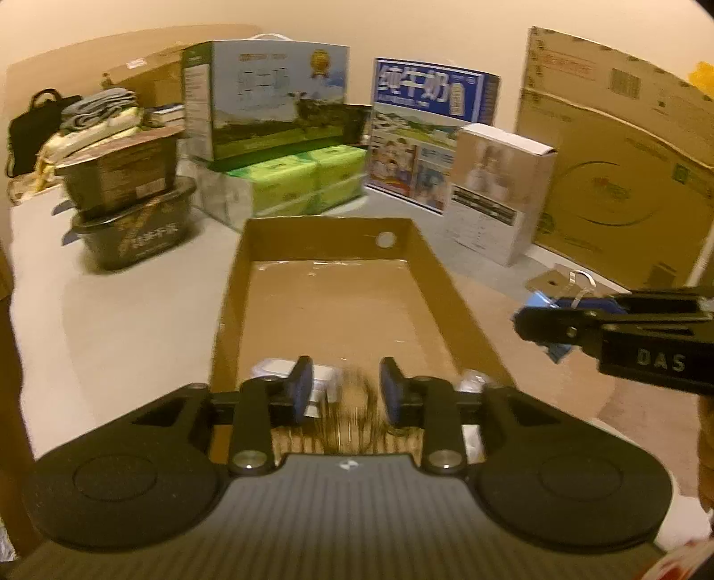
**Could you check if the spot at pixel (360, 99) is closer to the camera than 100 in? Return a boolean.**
True

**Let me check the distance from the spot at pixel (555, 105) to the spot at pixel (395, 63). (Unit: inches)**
11.7 in.

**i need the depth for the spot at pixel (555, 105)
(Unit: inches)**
16.4 in.

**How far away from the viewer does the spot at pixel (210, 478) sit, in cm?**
5.1 cm.

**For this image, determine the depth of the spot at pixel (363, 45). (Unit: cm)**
115.6 cm.

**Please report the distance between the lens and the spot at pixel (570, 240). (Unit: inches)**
19.7 in.

